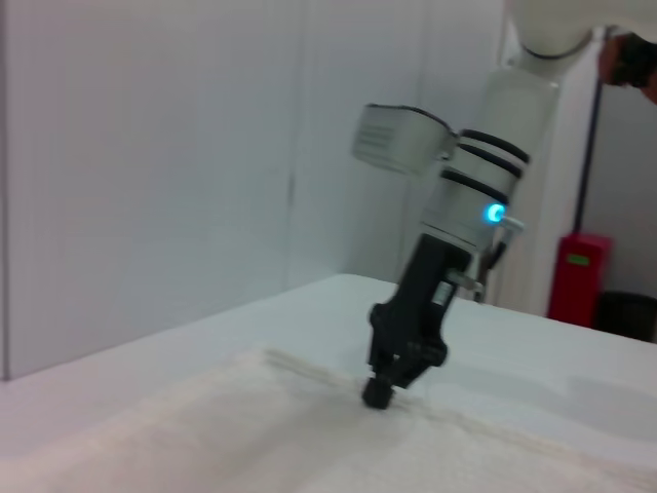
Query: Is it the point at (139, 159) or the point at (376, 215) that's farther from the camera?
Result: the point at (376, 215)
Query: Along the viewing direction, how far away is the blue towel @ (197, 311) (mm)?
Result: can't see any blue towel
Query: What distance separates the towel @ (205, 431) from the camera (mm)?
Result: 455mm
Query: Find a red box. Give the pixel, then the depth in mm.
Result: (578, 276), 2940mm
